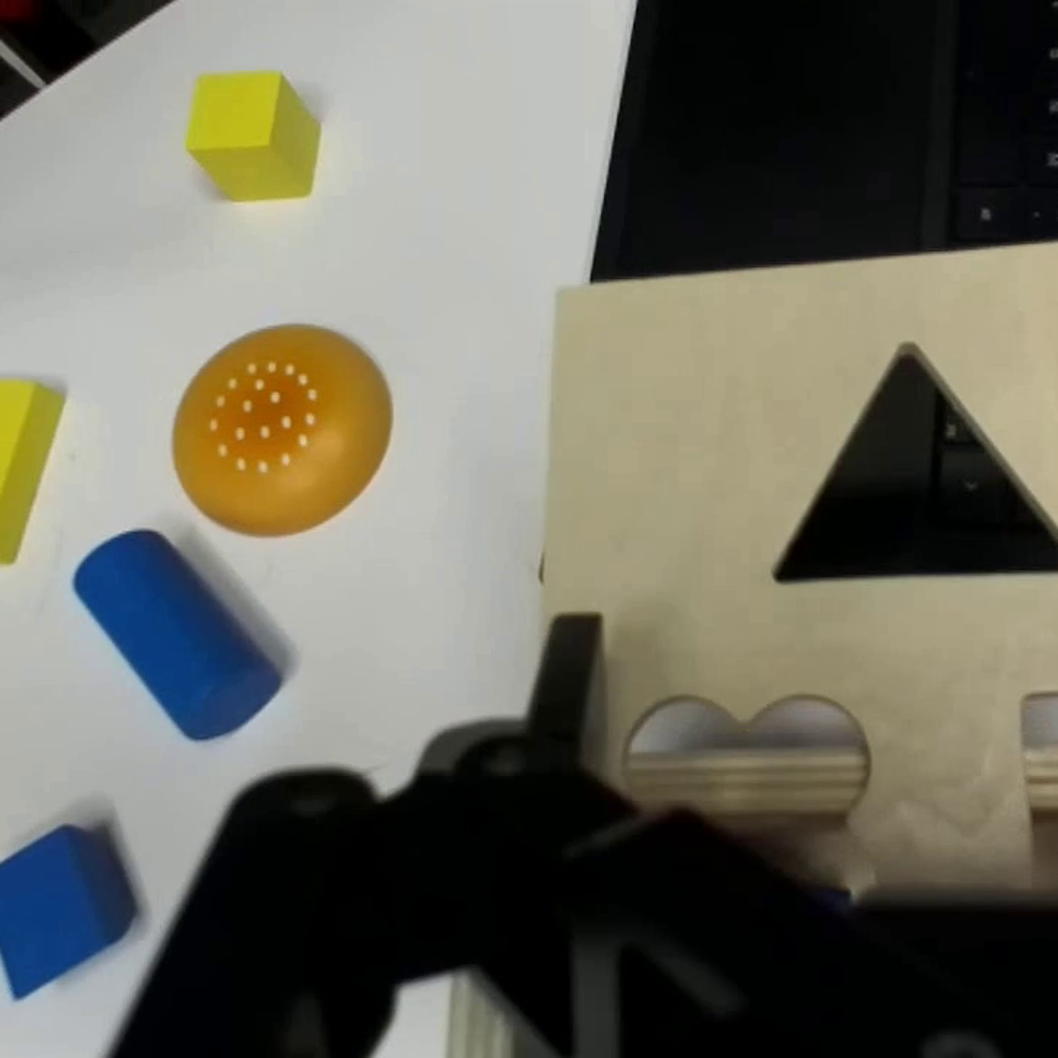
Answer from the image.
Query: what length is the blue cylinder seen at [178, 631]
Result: Around 6.6 cm, longest side.
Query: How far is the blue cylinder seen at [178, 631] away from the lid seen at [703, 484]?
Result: 19.5 cm or so.
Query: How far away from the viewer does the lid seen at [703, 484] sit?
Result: The lid seen at [703, 484] sits about 17.8 cm away.
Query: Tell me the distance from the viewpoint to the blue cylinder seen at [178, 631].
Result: 30.3 cm from the camera.
